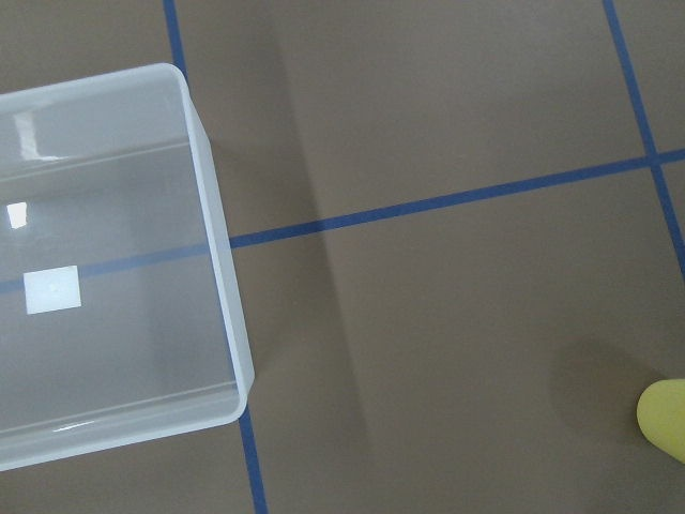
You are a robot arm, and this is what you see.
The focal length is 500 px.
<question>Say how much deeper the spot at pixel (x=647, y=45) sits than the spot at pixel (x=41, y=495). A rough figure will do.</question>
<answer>61 mm more distance.</answer>
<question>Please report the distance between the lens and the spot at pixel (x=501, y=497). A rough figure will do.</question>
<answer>Close to 406 mm.</answer>
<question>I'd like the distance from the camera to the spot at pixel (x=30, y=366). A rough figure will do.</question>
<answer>Somewhere near 409 mm.</answer>
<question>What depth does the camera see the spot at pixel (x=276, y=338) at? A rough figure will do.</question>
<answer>Estimated at 417 mm.</answer>
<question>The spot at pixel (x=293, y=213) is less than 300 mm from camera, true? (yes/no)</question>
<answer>no</answer>
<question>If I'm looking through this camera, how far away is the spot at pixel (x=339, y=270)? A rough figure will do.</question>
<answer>Close to 426 mm.</answer>
